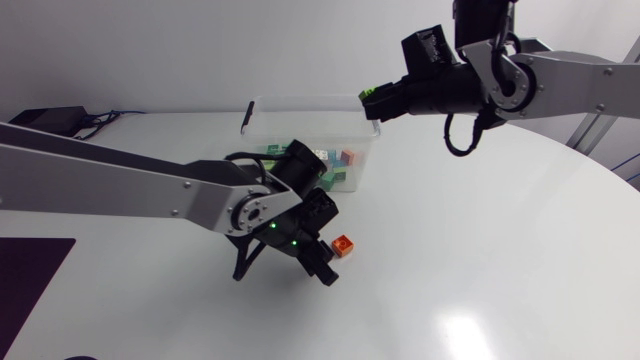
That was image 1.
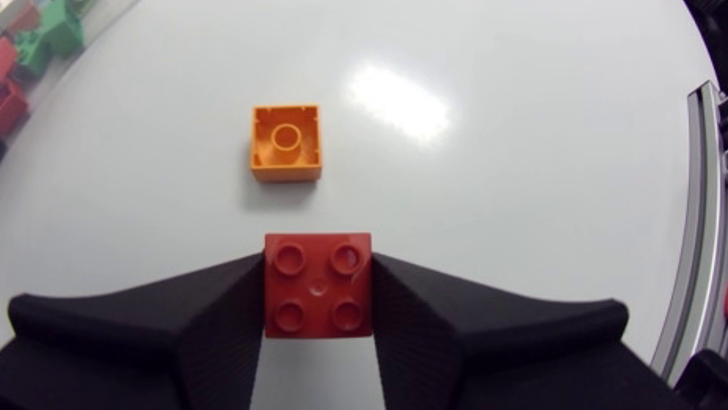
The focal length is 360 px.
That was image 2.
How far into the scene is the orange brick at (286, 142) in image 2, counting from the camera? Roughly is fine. 16 centimetres.
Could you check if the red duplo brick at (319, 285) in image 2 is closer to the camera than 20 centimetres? Yep.
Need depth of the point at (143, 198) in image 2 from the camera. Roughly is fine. 16 centimetres.
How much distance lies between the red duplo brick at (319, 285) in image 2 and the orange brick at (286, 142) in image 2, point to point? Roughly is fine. 8 centimetres.
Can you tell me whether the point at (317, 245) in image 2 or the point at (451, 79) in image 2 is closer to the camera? The point at (317, 245) in image 2.
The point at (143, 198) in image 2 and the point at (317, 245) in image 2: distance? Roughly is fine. 12 centimetres.
